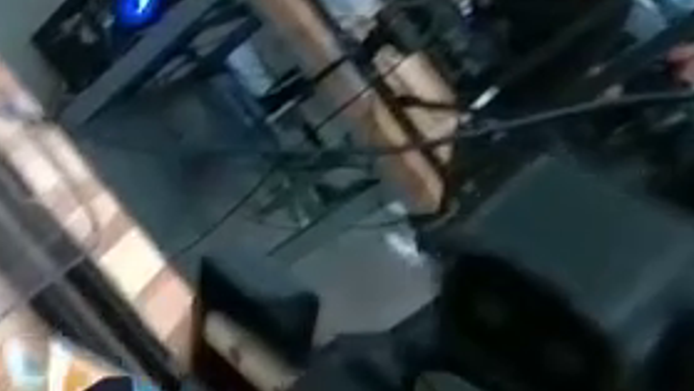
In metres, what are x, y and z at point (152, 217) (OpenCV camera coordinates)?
(-0.542, 0.061, 2.198)

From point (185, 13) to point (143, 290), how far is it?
136.2 cm

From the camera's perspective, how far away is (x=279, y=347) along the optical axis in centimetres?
23.2

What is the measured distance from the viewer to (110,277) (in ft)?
2.059

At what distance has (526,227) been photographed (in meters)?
0.181

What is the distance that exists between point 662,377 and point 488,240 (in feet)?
0.145

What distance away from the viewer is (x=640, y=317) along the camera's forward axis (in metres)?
0.166

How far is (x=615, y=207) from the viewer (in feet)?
0.600

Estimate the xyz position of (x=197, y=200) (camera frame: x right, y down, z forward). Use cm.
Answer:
(-46.3, 1.5, 245.6)

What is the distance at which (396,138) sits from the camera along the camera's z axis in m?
1.844

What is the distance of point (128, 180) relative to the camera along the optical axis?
2198 millimetres

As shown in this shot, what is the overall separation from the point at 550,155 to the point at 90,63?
2.358 metres

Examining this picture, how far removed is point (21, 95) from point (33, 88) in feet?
5.754

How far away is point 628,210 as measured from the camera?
18.2 centimetres

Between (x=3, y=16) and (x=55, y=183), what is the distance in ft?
6.570

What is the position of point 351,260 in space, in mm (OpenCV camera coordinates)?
(9, 276, 3434)

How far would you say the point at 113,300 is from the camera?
0.611m
